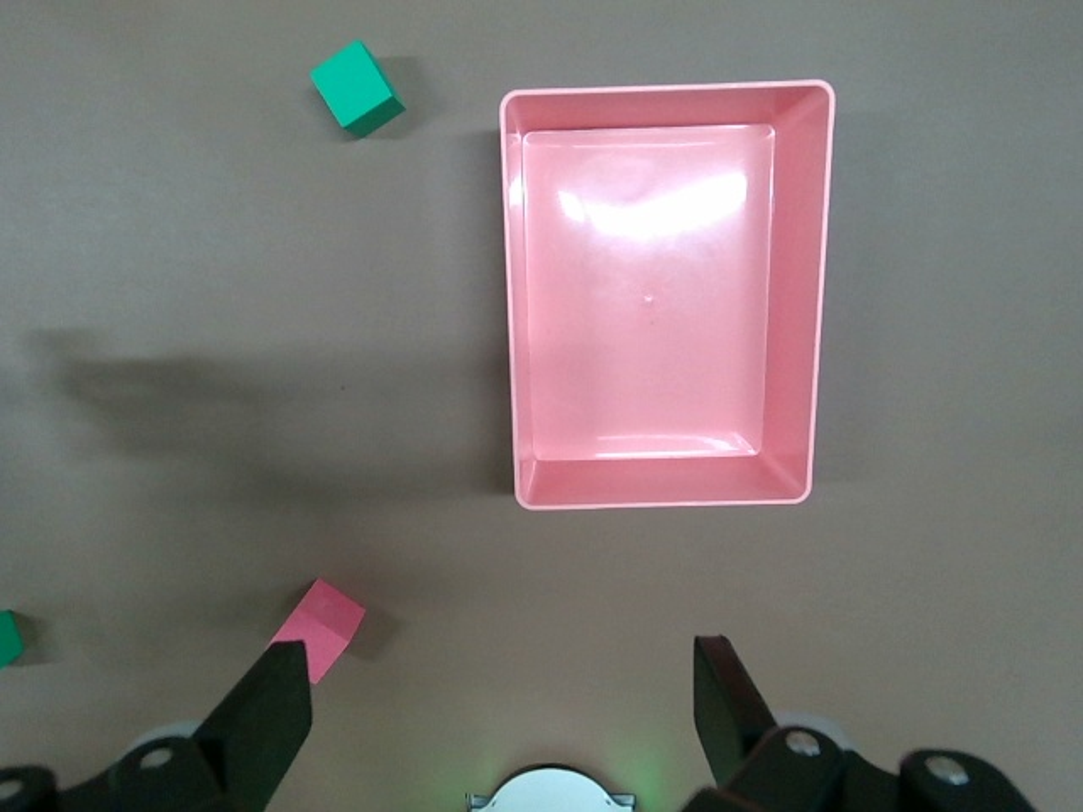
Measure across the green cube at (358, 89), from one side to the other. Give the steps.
Real size ≈ 5.1 cm
Edge pixels: (329, 108), (383, 74)
Size in pixels = √((383 − 329)² + (108 − 74)²) = 64 px
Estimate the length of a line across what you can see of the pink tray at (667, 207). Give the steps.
Real size ≈ 32.3 cm
Edge pixels: (666, 86), (677, 502)
Size in pixels = √((677 − 666)² + (502 − 86)²) = 416 px
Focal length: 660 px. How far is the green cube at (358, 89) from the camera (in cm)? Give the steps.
Distance from the camera = focal length × real size / size in pixels = 660 × 5.1 / 64 = 52.6 cm
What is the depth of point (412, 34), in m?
0.548
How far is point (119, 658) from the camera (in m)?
0.693
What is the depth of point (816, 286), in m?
0.499
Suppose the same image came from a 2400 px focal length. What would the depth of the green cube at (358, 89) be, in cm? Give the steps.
Distance from the camera = focal length × real size / size in pixels = 2400 × 5.1 / 64 = 191.2 cm
